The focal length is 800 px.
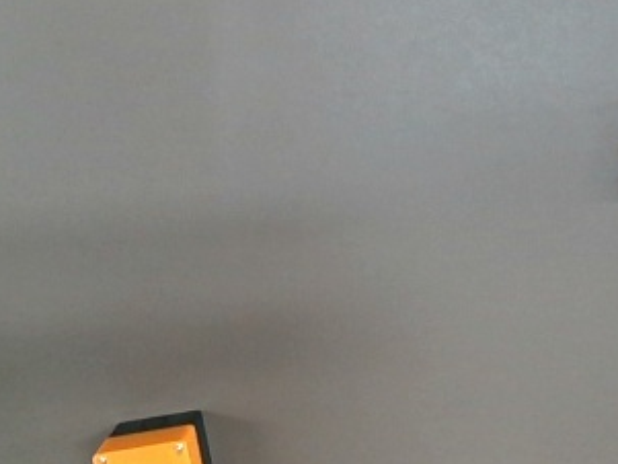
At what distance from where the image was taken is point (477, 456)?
65.5 cm

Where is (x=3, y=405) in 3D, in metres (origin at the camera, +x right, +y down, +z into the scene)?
(-0.248, 0.141, 0.675)

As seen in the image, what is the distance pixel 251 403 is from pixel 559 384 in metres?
0.253

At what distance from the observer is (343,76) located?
61.4 centimetres

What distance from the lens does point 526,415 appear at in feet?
2.121

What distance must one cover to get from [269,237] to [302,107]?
0.106 m

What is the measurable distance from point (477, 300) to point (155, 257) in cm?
26.0

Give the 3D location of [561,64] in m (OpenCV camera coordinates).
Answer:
(0.197, -0.130, 0.600)

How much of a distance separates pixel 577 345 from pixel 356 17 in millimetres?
318

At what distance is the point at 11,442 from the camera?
0.680 metres

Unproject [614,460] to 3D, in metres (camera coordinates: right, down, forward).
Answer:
(0.256, 0.192, 0.648)

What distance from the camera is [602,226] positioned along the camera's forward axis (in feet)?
2.027

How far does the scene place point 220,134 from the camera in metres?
0.628

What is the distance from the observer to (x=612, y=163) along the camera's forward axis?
0.609 m

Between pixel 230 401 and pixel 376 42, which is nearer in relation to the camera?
pixel 376 42

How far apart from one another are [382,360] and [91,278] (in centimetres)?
24.3

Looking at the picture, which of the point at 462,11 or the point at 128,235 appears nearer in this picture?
the point at 462,11

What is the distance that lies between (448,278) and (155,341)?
242mm

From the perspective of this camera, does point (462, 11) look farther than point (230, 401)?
No

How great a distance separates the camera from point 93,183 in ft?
2.104

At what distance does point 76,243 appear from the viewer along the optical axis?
650 mm
